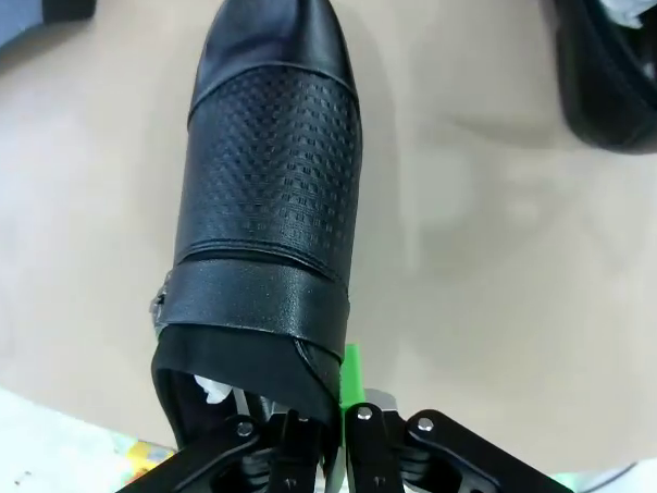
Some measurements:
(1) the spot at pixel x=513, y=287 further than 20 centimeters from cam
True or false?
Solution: True.
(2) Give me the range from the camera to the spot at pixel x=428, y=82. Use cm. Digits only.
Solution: 22.4
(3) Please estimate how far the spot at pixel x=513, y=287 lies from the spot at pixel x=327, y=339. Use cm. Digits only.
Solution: 17.3
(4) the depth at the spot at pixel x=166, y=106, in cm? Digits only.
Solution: 26.5
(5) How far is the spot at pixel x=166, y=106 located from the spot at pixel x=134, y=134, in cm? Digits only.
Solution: 3.7
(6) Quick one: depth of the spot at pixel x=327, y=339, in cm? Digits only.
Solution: 11.3
